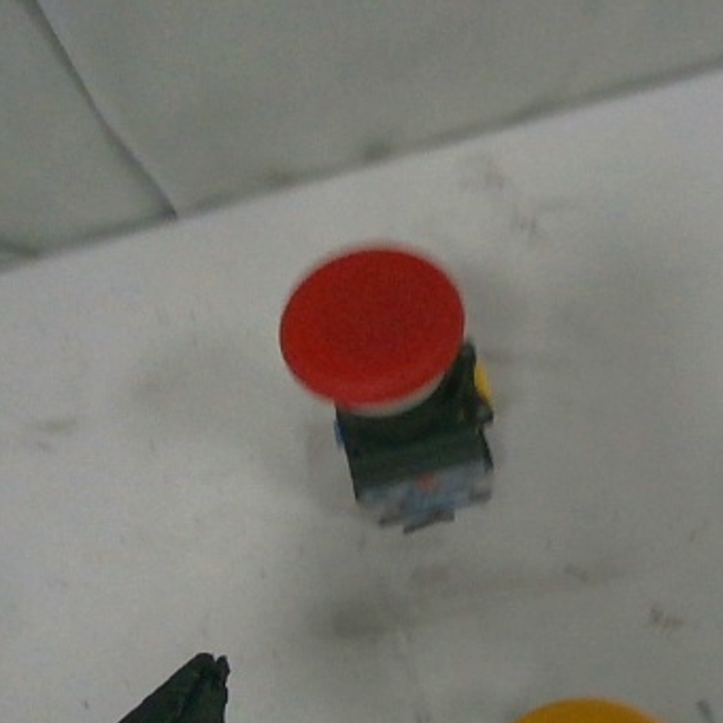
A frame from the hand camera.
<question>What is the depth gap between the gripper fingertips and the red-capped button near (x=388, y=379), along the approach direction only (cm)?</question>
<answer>8 cm or so.</answer>
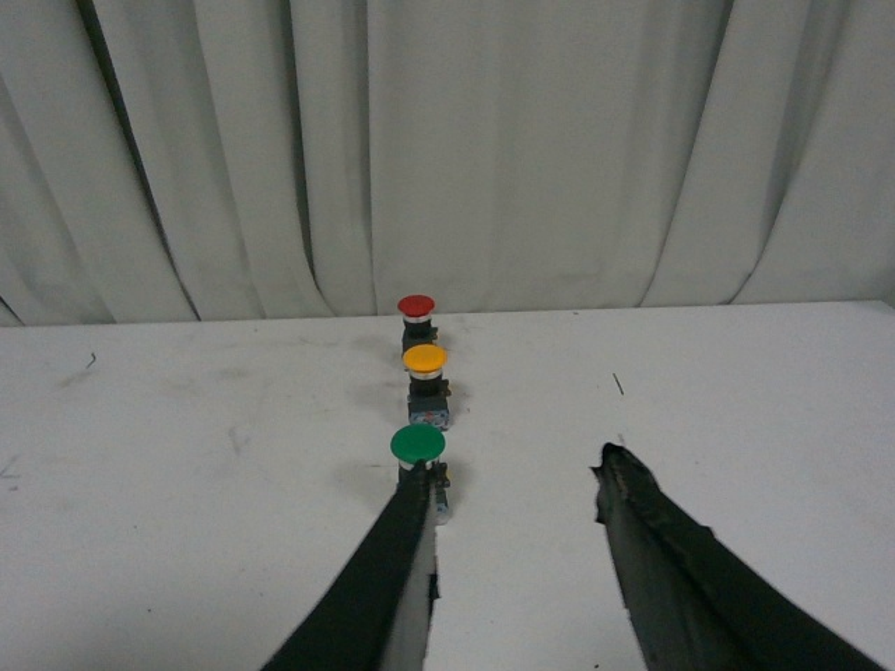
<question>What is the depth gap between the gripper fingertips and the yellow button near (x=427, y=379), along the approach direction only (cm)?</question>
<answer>32 cm or so.</answer>
